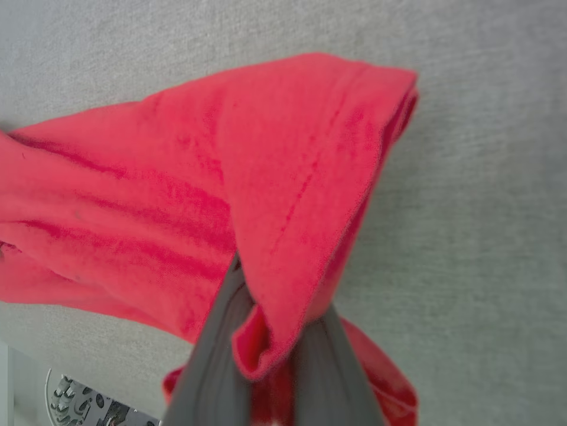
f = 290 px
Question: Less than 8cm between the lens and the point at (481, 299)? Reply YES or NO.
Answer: NO

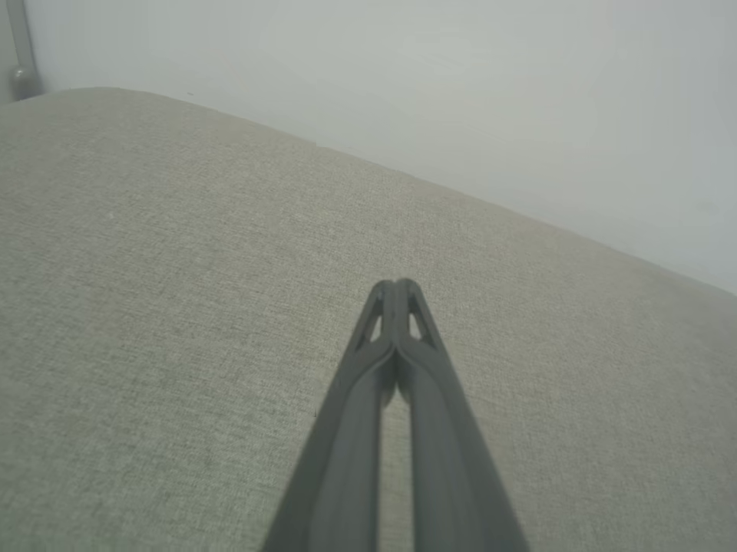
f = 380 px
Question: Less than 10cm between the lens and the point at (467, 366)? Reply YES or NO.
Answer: NO

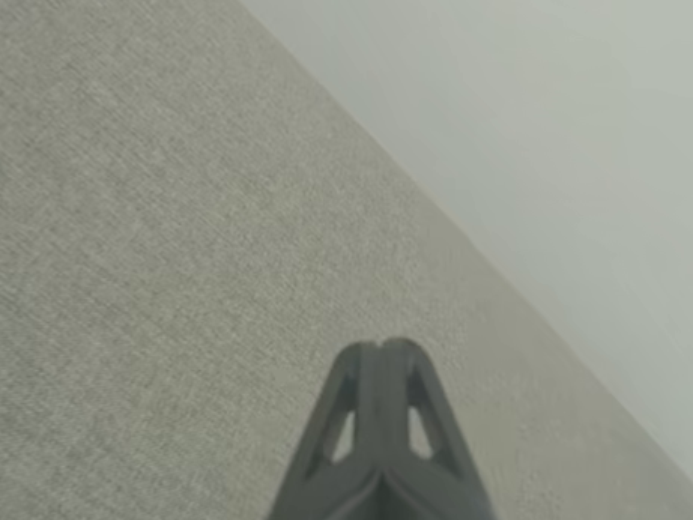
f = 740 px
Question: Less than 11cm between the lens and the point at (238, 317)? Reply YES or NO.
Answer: NO

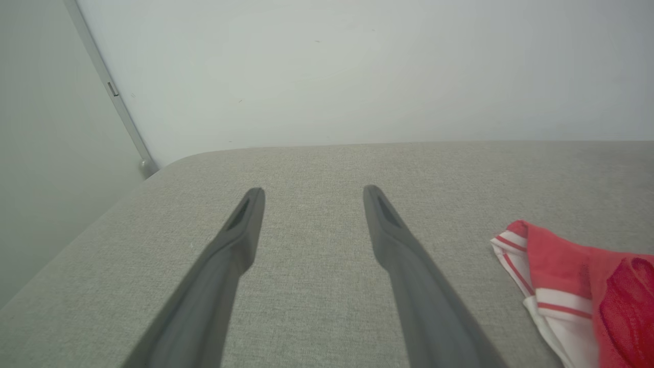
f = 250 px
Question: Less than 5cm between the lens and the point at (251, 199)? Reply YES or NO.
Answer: NO

